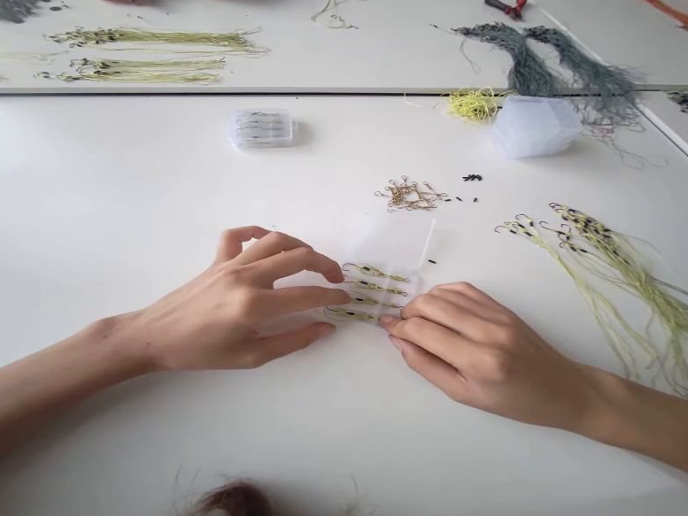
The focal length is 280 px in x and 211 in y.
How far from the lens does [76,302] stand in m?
0.65

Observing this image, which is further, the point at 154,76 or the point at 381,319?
the point at 154,76

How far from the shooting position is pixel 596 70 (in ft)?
1.26

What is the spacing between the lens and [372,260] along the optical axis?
248 millimetres

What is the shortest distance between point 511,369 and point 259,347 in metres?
0.14

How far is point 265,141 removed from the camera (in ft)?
0.96

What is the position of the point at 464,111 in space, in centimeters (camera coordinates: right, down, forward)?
(15.5, -24.9, 34.5)

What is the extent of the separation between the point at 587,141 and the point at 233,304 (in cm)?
47.5

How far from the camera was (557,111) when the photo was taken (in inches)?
11.14

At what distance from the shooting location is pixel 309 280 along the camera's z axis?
21.9 cm

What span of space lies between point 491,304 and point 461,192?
17.0cm

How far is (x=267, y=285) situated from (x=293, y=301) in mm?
21

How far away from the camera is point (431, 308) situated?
18.5 cm

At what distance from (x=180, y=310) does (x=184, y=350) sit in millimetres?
29

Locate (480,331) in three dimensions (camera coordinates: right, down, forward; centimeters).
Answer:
(7.9, 5.6, 16.6)

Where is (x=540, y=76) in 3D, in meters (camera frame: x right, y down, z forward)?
(0.273, -0.334, 0.369)

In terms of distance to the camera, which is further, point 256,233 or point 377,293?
point 377,293

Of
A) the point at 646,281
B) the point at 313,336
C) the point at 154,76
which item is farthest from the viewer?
the point at 154,76

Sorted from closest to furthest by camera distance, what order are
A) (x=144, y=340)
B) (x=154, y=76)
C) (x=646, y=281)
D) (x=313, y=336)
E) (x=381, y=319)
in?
(x=144, y=340), (x=313, y=336), (x=381, y=319), (x=646, y=281), (x=154, y=76)

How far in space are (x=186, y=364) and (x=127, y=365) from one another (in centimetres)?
3.1

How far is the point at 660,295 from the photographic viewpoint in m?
0.26

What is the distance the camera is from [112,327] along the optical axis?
0.17 meters

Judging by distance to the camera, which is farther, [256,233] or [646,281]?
[646,281]
